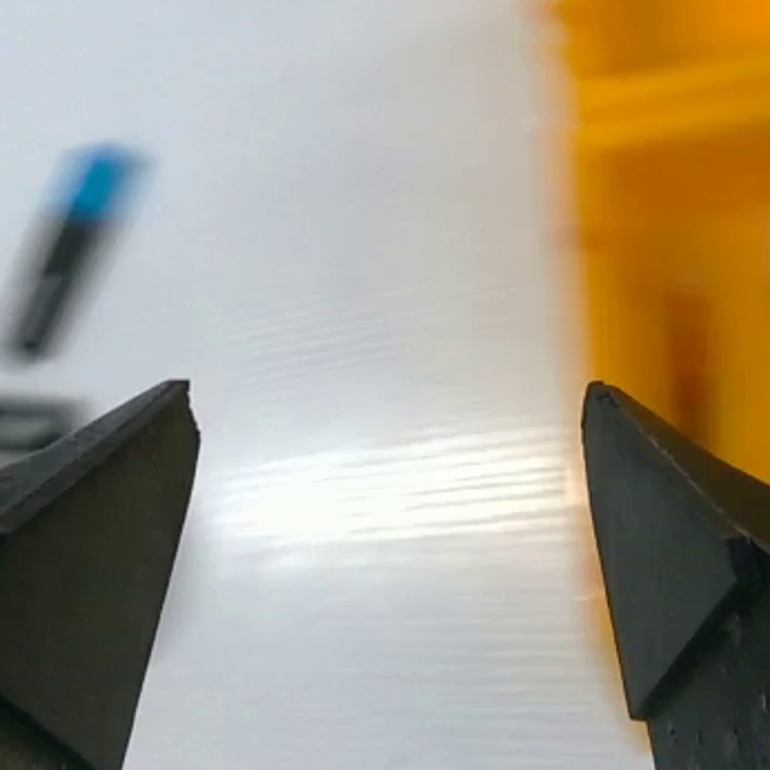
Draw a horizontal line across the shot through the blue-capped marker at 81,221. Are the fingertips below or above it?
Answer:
In the shot, the fingertips are below the blue-capped marker at 81,221.
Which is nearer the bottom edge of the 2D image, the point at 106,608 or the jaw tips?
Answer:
The point at 106,608 is closer to the bottom edge than the jaw tips.
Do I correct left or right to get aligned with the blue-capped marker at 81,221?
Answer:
It's left for the blue-capped marker at 81,221.
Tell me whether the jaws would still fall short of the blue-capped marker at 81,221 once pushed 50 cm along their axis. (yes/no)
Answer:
No
